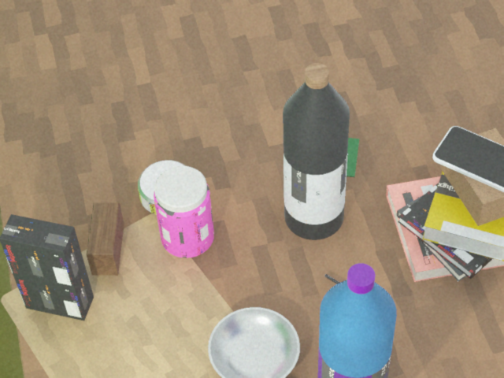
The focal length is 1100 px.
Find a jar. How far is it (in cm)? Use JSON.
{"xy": [183, 211], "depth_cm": 150.7}
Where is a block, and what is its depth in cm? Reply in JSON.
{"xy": [105, 239], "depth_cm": 155.6}
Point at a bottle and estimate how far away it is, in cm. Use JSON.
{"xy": [315, 156], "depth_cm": 145.4}
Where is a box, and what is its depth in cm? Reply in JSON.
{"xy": [47, 266], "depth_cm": 144.3}
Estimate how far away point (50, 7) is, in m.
1.923
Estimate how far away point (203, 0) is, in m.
1.921
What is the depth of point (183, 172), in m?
1.532
